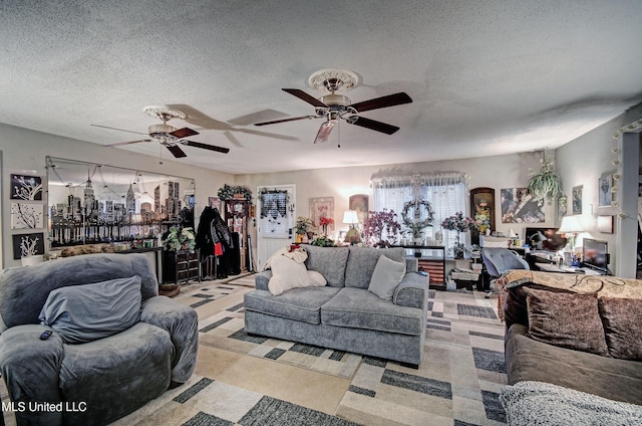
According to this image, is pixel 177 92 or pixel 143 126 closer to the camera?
pixel 177 92

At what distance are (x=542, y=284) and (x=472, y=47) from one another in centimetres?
182

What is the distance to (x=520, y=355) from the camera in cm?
176

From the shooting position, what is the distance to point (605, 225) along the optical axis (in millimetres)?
3297

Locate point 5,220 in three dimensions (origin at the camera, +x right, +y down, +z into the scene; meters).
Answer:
(-3.72, 0.09, 3.32)

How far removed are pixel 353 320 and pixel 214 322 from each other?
1.93 meters

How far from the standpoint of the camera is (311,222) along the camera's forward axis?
254 inches

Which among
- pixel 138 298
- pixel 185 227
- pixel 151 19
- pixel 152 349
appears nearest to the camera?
pixel 151 19

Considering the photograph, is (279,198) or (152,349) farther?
(279,198)

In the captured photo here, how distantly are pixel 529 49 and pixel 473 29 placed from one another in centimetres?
52

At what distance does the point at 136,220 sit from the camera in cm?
495

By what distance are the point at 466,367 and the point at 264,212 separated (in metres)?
5.53

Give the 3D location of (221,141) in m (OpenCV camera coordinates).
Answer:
(-1.44, -1.04, 4.06)

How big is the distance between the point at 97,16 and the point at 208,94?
1033 mm

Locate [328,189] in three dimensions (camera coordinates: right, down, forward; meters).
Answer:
(0.17, -0.54, 6.45)

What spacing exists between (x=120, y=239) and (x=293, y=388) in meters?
4.07

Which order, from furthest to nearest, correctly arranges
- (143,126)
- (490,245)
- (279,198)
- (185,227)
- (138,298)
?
(279,198) > (185,227) > (490,245) > (143,126) > (138,298)

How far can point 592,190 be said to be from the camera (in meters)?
3.62

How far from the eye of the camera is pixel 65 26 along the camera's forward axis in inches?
64.4

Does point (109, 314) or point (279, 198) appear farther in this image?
point (279, 198)

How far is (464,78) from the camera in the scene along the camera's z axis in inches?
90.0

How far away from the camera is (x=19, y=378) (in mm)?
1523

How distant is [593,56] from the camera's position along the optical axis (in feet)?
6.48
